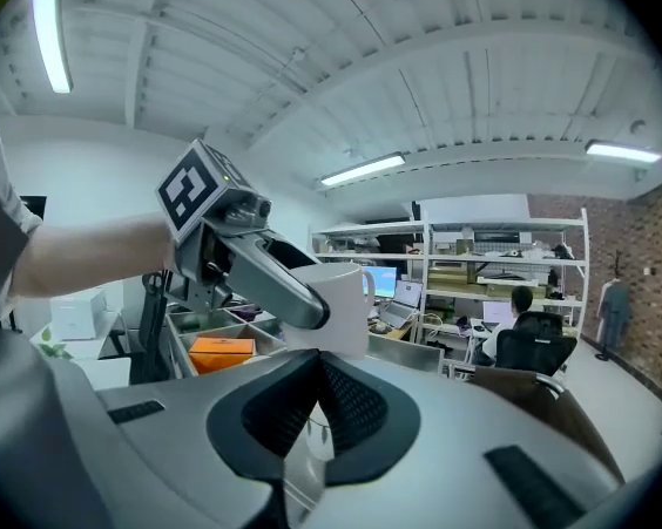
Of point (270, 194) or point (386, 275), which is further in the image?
point (270, 194)

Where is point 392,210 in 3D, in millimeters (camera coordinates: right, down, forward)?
(1293, -1126, 3527)

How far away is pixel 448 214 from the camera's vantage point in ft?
12.018

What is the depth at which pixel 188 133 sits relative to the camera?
1.508m

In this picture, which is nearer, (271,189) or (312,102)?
(312,102)

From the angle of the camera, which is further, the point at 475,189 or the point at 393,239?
the point at 393,239

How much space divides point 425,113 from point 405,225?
1324 mm

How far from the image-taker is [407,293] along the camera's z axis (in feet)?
5.335

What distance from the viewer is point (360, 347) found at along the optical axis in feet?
0.465

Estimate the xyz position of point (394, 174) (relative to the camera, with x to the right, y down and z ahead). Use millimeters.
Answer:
(1094, -1525, 2732)

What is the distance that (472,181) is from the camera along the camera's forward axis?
6.825ft

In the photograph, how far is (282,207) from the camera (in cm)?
275.2

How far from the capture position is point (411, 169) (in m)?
2.529

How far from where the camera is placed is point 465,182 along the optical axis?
2.145m

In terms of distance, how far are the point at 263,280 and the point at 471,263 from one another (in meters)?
2.391

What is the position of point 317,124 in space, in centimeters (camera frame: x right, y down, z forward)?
(-13.9, -164.7, 176.0)

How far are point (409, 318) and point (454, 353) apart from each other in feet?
4.201

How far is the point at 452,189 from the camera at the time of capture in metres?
2.263

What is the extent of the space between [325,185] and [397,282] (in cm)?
227.9

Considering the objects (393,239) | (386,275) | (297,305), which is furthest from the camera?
(393,239)

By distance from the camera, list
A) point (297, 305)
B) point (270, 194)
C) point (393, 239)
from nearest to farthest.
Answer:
point (297, 305), point (270, 194), point (393, 239)

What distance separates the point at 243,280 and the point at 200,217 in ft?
0.190

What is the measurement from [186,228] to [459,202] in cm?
476.0
